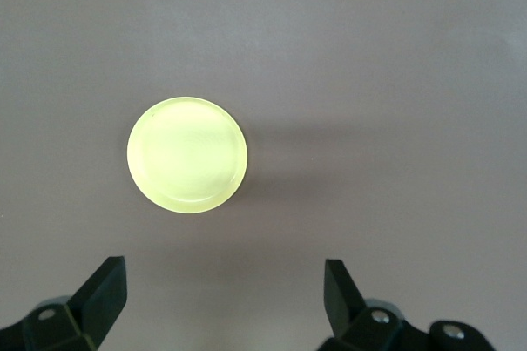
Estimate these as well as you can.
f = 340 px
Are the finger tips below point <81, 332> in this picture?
no
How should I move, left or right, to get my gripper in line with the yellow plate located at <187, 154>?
left
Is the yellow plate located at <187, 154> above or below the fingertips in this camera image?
above
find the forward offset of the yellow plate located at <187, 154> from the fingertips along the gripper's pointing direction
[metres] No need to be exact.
0.38
